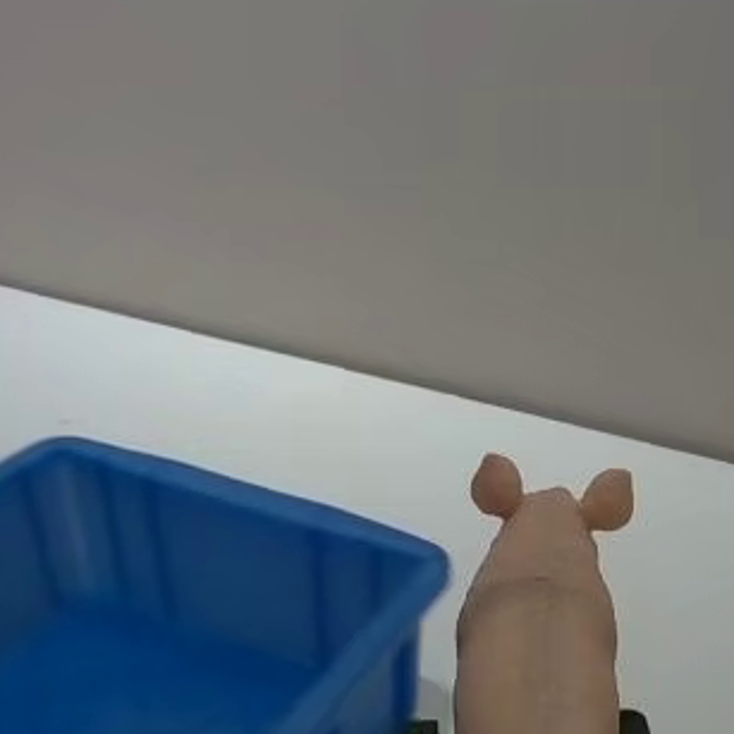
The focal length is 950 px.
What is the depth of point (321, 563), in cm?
34.1
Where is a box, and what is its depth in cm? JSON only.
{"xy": [94, 472], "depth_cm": 36.4}
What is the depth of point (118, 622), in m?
0.382
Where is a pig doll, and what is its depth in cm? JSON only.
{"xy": [536, 677], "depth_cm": 15.6}
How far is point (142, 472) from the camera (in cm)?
35.6
